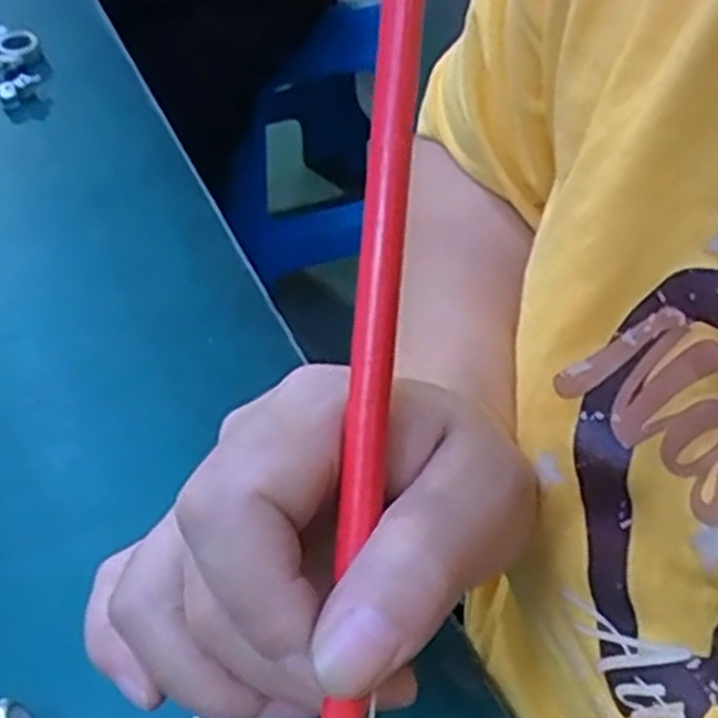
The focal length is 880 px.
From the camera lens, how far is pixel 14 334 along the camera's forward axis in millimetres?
421

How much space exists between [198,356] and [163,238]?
82 millimetres

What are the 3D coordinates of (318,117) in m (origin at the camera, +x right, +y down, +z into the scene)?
(-0.072, -0.425, 1.582)

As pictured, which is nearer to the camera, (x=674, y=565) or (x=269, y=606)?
(x=269, y=606)

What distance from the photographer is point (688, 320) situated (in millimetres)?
187

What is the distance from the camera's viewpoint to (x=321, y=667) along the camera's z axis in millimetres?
159

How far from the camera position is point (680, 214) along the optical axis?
18.7 cm

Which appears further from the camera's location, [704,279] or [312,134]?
[312,134]

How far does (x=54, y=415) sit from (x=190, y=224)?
0.131 metres

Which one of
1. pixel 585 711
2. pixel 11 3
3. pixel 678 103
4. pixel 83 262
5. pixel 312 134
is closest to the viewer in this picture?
pixel 678 103

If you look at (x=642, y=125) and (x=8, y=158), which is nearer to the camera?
(x=642, y=125)

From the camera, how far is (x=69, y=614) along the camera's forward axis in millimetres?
328

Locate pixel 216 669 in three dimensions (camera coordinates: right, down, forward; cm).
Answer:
(-3.0, 6.5, 18.2)

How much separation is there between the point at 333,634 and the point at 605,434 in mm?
87

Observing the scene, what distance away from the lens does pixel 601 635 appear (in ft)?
0.689

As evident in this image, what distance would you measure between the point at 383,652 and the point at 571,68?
148 millimetres

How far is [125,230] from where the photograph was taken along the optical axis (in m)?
0.465

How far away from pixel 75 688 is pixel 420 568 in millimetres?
196

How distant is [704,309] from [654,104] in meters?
0.044

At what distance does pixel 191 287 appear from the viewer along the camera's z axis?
43.6 cm

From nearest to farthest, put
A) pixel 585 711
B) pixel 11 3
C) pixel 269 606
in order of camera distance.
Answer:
pixel 269 606 → pixel 585 711 → pixel 11 3

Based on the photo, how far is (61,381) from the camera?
0.402 meters

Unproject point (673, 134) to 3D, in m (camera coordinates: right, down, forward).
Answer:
(0.065, -0.046, 0.184)
